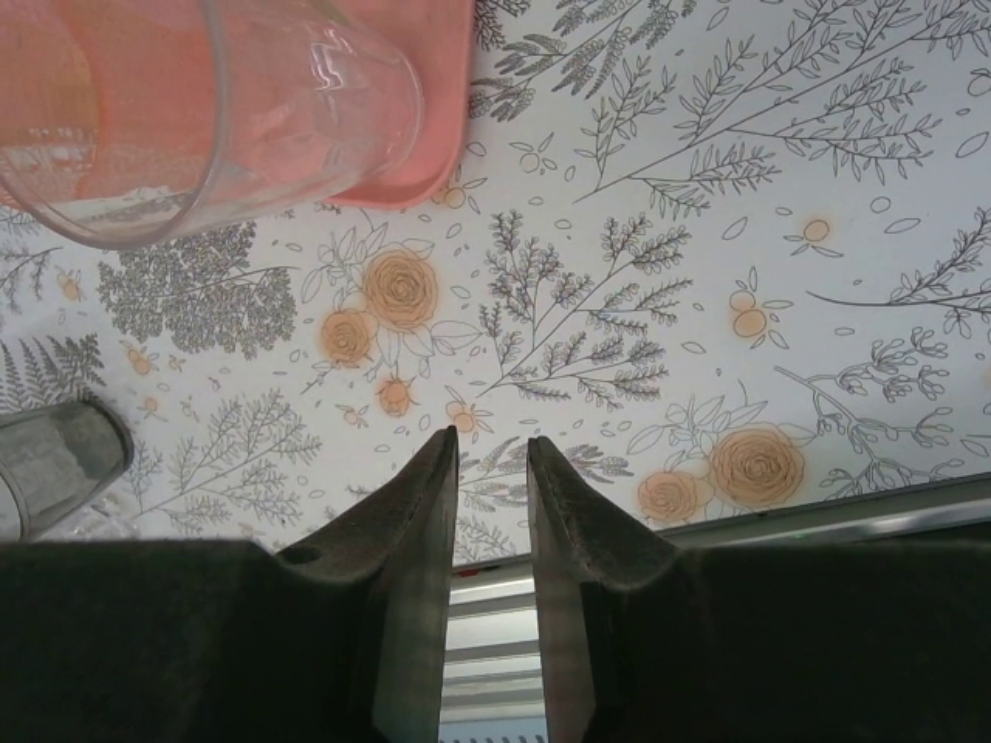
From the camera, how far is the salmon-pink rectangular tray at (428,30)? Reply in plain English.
The salmon-pink rectangular tray sits about 24.6 cm away.

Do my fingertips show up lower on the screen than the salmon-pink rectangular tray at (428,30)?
Yes.

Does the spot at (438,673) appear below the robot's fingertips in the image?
Yes.

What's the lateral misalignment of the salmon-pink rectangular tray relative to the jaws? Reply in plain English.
2.8 cm to the left, approximately.

